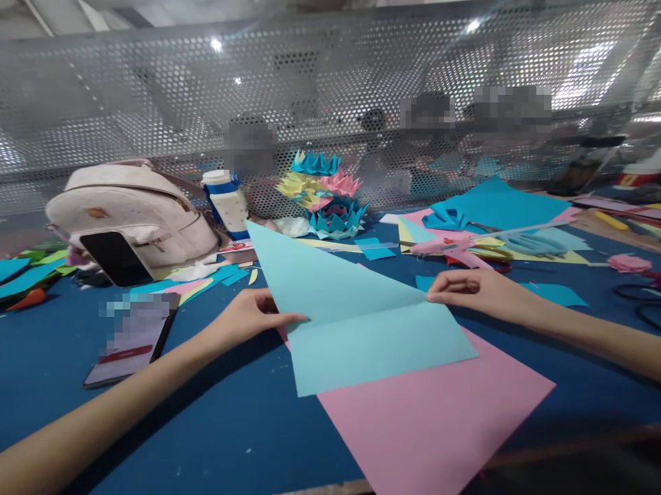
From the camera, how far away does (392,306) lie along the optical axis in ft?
0.964

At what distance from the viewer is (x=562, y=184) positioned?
69.4cm

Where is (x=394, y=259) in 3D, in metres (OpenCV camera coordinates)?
(0.126, 0.032, 0.445)

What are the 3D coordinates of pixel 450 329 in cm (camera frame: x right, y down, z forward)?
(14.7, 13.4, 28.5)

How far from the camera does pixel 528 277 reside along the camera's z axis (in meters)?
0.388

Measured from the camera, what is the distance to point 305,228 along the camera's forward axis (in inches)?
21.35

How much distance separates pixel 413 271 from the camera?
404mm

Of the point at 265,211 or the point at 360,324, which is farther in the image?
the point at 265,211

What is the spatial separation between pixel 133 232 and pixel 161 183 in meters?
0.134

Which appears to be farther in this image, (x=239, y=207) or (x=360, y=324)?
(x=239, y=207)

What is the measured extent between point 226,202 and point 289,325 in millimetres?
372

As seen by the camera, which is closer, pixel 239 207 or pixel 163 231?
pixel 163 231

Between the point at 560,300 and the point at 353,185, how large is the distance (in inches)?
16.93

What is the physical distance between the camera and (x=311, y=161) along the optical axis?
1.396ft

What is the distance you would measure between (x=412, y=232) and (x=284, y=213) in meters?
0.345

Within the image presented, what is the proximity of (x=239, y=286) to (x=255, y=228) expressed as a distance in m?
0.190

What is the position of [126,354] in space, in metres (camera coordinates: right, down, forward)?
(-0.270, 0.189, 0.262)

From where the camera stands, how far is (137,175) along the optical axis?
353 mm

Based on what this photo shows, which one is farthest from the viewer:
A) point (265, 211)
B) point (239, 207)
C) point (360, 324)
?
point (265, 211)

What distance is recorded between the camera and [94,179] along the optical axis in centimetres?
33.1

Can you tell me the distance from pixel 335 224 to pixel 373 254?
4.78 inches

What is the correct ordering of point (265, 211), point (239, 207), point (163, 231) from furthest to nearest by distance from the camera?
point (265, 211) → point (239, 207) → point (163, 231)

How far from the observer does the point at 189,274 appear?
0.408 meters
